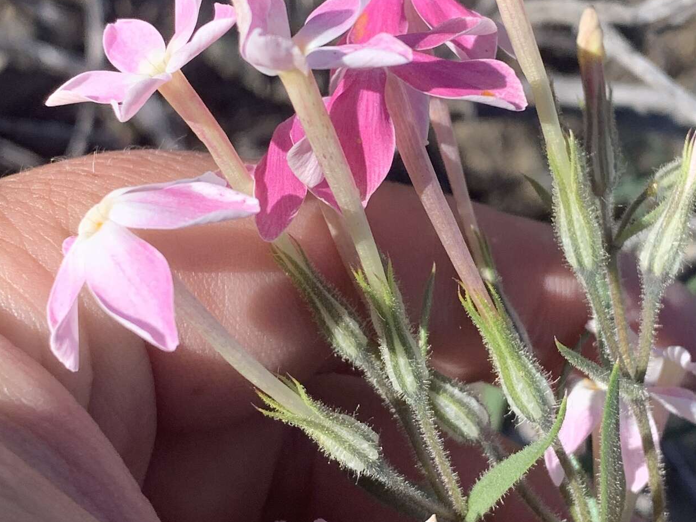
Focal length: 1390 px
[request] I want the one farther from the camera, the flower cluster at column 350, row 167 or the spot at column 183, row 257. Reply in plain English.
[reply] Of the pair the flower cluster at column 350, row 167 and the spot at column 183, row 257, the one farther out is the spot at column 183, row 257.
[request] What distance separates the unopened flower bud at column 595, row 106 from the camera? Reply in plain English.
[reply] From the lens, the unopened flower bud at column 595, row 106 is about 12 cm away.
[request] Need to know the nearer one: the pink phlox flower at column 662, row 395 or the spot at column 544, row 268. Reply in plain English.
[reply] Of the pink phlox flower at column 662, row 395 and the spot at column 544, row 268, the one in front from the camera's view is the pink phlox flower at column 662, row 395.
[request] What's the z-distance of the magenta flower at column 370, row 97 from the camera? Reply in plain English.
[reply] The magenta flower at column 370, row 97 sits 12 cm from the camera.
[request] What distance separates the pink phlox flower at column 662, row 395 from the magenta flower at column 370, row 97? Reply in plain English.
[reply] From the pink phlox flower at column 662, row 395 to the magenta flower at column 370, row 97 it is 4 cm.
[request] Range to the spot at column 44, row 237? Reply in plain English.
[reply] The distance between the lens and the spot at column 44, row 237 is 14 cm.
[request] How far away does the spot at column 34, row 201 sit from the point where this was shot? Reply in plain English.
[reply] Along the camera's viewing axis, the spot at column 34, row 201 is 15 cm out.
